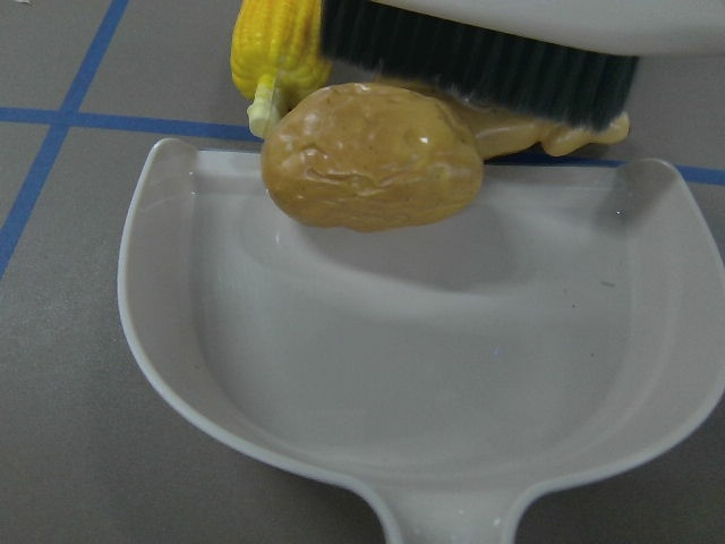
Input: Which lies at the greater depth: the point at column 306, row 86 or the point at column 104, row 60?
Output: point at column 104, row 60
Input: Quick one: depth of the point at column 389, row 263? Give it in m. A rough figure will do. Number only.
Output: 0.24
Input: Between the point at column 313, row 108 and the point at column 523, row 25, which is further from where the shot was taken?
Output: point at column 313, row 108
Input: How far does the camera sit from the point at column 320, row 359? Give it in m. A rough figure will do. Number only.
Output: 0.22
